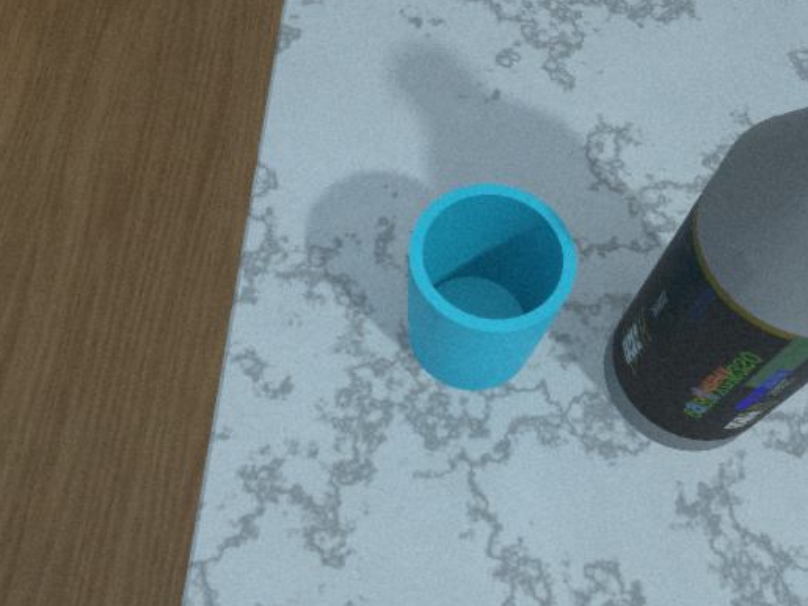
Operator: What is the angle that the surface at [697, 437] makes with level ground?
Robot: ~90 degrees
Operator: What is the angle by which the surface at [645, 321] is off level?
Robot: ~90 degrees
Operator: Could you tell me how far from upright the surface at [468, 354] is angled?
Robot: ~3 degrees
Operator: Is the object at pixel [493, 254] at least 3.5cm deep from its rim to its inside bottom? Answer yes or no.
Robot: yes
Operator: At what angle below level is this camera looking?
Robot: ~64 degrees
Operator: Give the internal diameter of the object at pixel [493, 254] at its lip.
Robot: ~5.1cm
